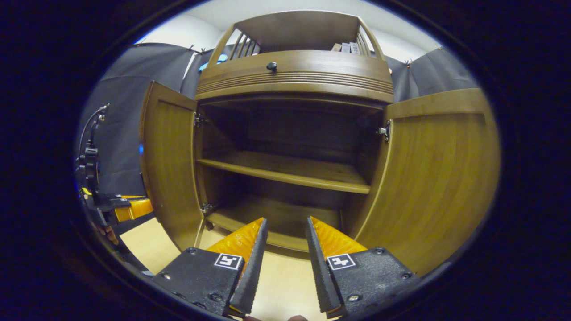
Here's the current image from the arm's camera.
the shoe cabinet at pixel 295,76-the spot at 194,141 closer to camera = shoe cabinet at pixel 295,76
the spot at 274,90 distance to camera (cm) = 28.4
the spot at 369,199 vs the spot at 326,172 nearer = spot at 369,199
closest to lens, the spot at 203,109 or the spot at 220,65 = spot at 220,65
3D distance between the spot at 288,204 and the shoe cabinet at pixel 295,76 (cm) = 61.2
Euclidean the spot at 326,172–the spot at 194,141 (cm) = 42.9
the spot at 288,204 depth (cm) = 68.0
